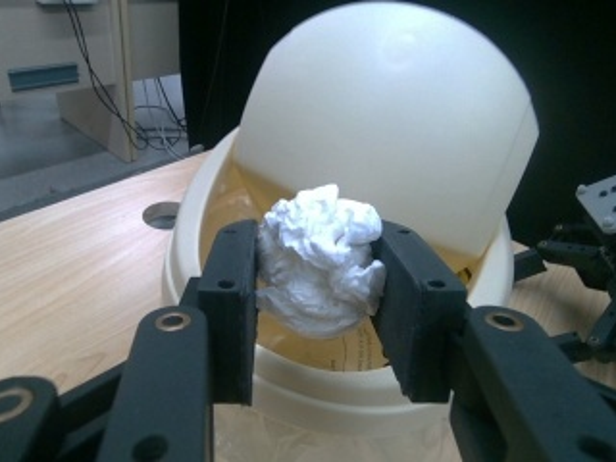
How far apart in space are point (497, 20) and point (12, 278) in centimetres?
86.1

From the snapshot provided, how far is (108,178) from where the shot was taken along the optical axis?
59.11 inches

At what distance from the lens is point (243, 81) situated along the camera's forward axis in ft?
4.461

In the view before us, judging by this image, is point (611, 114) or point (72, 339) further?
point (611, 114)

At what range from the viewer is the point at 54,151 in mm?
1596

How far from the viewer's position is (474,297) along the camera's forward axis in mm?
134

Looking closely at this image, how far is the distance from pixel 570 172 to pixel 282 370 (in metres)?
0.877

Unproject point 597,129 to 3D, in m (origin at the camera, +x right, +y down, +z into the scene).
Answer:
(0.504, -0.177, 0.776)

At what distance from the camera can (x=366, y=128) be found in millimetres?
128

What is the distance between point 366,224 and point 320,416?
6.5 centimetres

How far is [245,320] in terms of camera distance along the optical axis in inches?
2.89

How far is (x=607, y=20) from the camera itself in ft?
2.317

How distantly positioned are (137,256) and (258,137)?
248 millimetres

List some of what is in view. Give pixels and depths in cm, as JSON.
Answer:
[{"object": "crumpled white paper ball", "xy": [320, 255], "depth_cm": 8.8}, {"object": "lid", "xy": [385, 116], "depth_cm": 12.7}]

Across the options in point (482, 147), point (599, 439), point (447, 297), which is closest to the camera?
point (599, 439)

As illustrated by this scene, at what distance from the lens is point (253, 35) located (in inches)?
49.99

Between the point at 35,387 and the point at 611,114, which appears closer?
the point at 35,387

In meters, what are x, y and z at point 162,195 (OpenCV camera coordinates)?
(-0.154, -0.038, 0.428)
